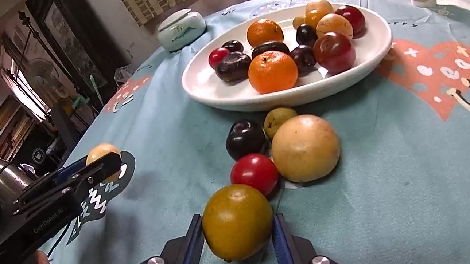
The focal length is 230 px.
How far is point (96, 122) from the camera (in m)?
0.462
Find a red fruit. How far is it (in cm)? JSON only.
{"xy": [254, 173], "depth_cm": 13.7}
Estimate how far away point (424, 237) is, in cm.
8.5
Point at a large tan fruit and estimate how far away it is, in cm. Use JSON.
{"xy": [305, 148], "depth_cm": 12.7}
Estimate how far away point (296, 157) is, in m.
0.131
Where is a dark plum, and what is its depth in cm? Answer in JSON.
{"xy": [245, 140], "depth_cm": 15.9}
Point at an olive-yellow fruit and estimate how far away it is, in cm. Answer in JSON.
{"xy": [237, 223], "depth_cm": 10.4}
